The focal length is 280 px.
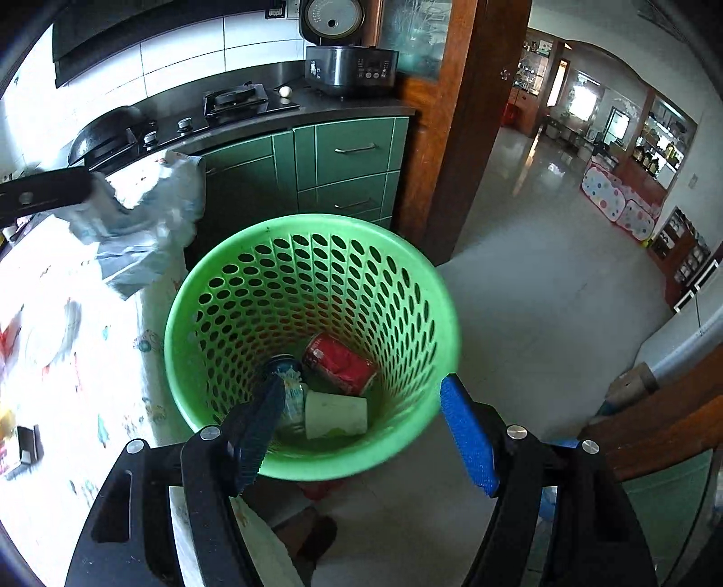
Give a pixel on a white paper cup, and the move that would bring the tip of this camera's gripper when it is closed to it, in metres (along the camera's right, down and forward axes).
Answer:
[337,414], offset (-0.033, 0.111, 0.232)

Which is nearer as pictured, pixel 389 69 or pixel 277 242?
pixel 277 242

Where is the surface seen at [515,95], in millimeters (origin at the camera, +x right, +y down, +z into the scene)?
(2556, -3489, 3033)

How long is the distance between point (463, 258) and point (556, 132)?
17.014ft

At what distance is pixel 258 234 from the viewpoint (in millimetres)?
296

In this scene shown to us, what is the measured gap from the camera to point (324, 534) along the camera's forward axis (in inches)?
25.78

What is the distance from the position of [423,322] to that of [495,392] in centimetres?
94.0

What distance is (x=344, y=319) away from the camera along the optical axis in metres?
0.425

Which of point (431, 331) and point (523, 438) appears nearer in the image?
point (523, 438)

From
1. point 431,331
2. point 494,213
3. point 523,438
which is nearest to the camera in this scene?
point 523,438

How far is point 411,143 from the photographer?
85.1 centimetres

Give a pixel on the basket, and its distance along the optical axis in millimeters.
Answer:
(312, 280), 373 millimeters

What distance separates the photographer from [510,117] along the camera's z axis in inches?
127.05

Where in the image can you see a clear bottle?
(289,389)

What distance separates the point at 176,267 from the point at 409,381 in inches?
13.44

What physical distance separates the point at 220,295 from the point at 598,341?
181.9cm

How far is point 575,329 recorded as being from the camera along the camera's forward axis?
1224 millimetres

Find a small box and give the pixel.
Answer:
(21,447)

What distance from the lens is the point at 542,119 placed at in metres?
3.269

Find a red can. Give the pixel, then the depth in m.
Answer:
(339, 364), 0.409 m

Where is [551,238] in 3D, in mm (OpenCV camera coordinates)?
(1449, -524, 1699)

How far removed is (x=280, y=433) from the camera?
13.61 inches
